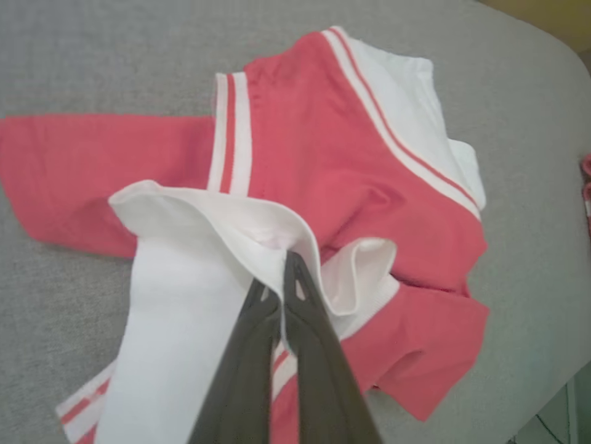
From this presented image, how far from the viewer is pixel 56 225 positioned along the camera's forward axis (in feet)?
0.369

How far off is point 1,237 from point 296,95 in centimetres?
14.3

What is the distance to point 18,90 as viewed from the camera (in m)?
0.124

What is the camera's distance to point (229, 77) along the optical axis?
13.7 cm

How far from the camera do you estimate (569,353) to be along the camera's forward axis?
1.238 ft

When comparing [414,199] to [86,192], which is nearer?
[86,192]

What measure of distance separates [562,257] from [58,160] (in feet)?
1.548

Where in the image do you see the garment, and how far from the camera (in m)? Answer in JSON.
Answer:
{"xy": [349, 185], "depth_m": 0.152}

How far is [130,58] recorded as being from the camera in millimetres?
148

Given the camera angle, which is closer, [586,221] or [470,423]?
[470,423]

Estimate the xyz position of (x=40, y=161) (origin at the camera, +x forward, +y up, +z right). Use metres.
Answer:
(0.111, 0.024, -0.099)

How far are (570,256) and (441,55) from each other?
29.1 centimetres

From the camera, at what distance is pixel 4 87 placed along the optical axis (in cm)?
12.2

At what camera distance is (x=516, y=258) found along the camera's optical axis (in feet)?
0.953

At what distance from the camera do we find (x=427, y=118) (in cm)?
21.1

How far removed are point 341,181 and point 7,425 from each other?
0.594ft

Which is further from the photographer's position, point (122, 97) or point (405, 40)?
point (405, 40)

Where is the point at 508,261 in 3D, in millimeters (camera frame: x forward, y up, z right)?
(281, -36, 196)
